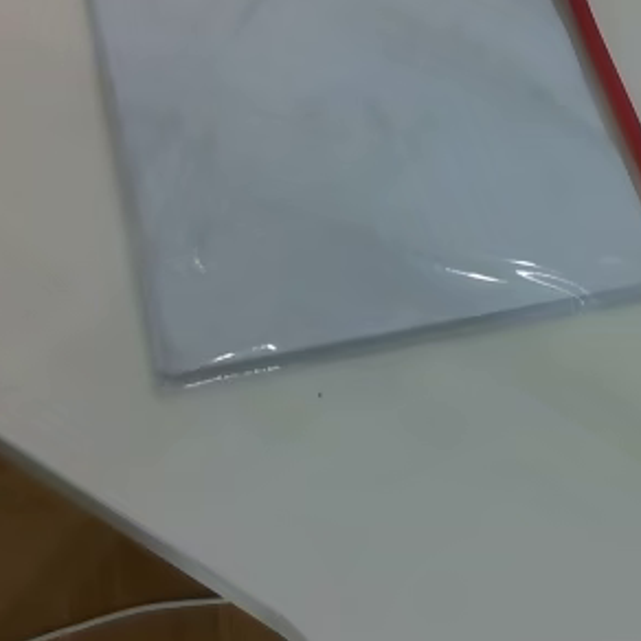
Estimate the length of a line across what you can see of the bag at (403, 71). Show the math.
Actual size ≈ 23.2 cm
Edge pixels: (110, 127), (600, 35)
Size in the image = √((600 - 110)² + (127 - 35)²) = 499 px
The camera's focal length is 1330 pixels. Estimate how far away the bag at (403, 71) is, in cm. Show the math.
Depth = focal length × actual size / size in the image = 1330 × 23.2 / 499 = 61.8 cm
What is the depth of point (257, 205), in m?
0.575
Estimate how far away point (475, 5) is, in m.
0.650
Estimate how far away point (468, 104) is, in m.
0.617
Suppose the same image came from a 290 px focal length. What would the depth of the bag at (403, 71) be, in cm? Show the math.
Depth = focal length × actual size / size in the image = 290 × 23.2 / 499 = 13.5 cm
